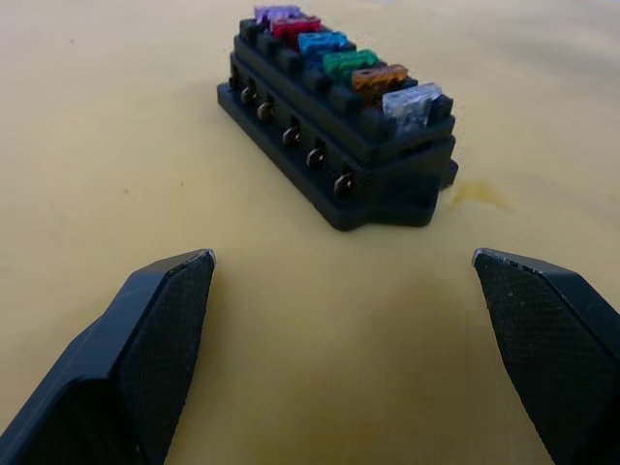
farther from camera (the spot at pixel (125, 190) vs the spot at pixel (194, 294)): The spot at pixel (125, 190).
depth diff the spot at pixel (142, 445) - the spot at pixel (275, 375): -3cm.
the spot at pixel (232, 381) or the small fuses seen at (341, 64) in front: The spot at pixel (232, 381).
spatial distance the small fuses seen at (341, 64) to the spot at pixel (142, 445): 12cm.
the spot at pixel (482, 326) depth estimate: 10cm.
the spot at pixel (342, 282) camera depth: 11cm.
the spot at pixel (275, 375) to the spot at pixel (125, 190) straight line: 8cm.
